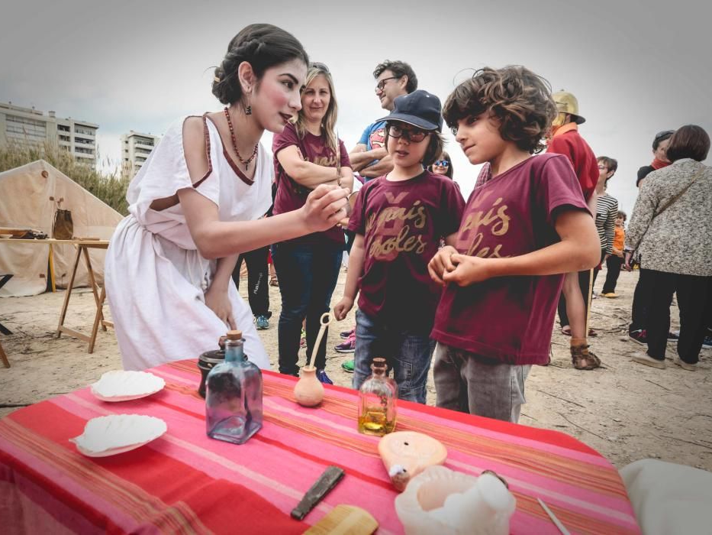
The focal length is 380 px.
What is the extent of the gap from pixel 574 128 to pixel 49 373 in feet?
16.2

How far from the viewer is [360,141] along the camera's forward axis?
328cm

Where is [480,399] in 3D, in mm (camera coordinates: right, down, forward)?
(478, 507, 1475)

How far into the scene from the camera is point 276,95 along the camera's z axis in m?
1.57

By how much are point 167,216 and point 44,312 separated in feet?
18.4

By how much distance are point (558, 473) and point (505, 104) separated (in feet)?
4.27

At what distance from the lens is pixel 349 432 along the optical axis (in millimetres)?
922

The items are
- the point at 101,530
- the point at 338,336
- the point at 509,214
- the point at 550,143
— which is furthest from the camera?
the point at 338,336

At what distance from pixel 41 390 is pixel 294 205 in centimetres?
255

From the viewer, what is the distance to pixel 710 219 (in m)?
3.47

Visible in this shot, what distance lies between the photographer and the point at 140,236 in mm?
1676

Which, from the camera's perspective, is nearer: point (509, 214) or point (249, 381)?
point (249, 381)

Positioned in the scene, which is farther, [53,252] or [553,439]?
[53,252]

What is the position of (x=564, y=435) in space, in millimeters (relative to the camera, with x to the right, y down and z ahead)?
(511, 411, 944)

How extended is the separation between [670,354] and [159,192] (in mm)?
5306

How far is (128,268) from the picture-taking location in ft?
5.29

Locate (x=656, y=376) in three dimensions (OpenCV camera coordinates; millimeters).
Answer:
(2819, 1020, 3625)

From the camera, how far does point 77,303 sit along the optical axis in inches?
246

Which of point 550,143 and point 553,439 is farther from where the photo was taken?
point 550,143

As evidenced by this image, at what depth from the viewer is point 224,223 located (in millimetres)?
1432

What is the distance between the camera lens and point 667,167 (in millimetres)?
3583

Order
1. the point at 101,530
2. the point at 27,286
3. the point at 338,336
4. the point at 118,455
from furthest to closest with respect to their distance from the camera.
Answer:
the point at 27,286 > the point at 338,336 > the point at 118,455 > the point at 101,530

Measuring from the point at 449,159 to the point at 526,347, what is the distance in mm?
2206
